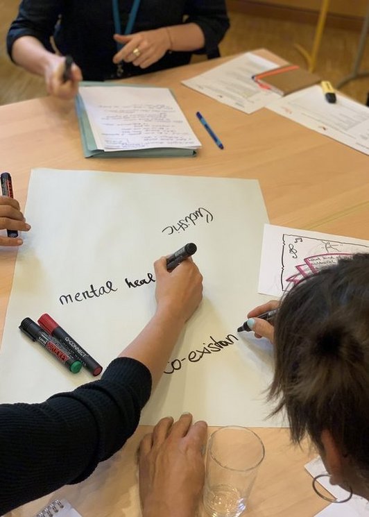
How far off is the clear glass of water at (231, 470) from whoever took this picture in meters?
Answer: About 1.17 m.
How far off is the green notebook at (113, 154) from whoever took this picture in meters?
Answer: About 1.65 m.
How far off is the red marker pen at (69, 343) from whoever took this picture in meters?
Answer: About 1.29 m.
